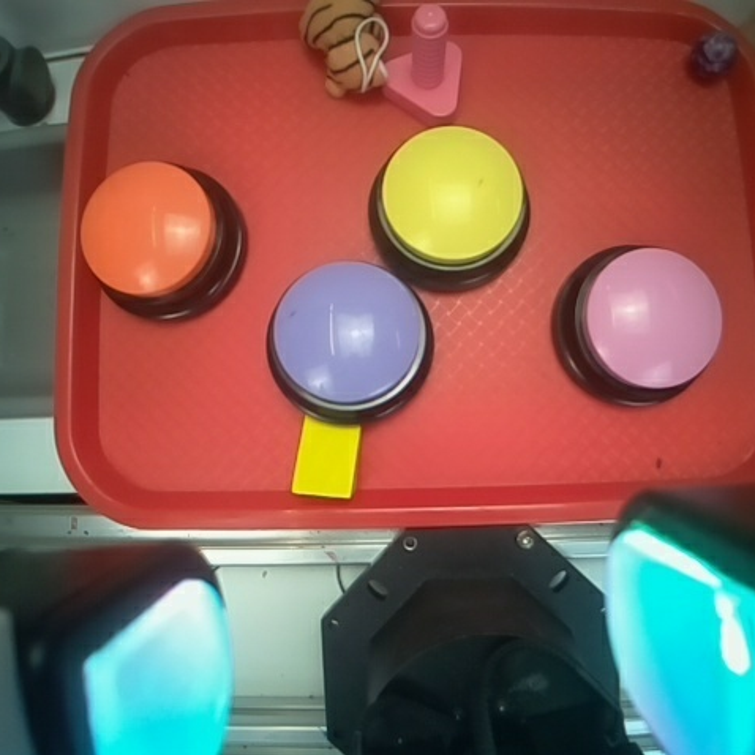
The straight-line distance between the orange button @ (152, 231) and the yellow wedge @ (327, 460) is 6 inches.
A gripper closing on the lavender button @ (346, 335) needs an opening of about 3 inches.
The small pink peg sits 11 inches from the camera.
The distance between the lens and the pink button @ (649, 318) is 10 inches.
